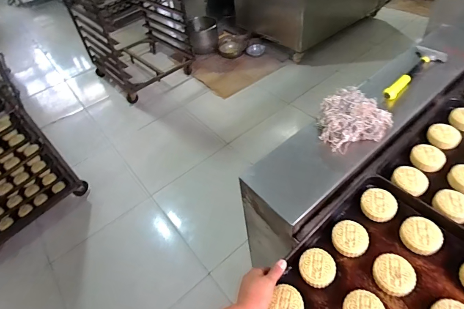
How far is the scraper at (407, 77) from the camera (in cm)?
91.1
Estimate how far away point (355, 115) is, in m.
0.76
